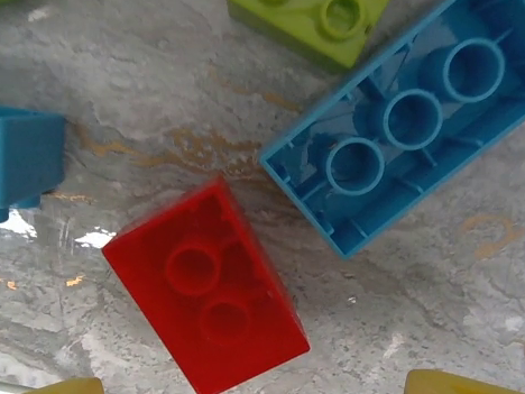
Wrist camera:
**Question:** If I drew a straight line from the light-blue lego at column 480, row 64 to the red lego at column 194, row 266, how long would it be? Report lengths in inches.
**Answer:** 3.2 inches

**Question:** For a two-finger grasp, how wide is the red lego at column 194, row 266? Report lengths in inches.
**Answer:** 1.3 inches

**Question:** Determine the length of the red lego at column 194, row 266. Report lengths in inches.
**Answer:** 1.9 inches

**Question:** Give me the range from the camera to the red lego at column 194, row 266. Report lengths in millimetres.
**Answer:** 108 millimetres

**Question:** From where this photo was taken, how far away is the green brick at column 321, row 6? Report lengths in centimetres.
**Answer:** 9.3 centimetres

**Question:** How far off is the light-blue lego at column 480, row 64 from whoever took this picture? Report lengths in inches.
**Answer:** 3.8 inches

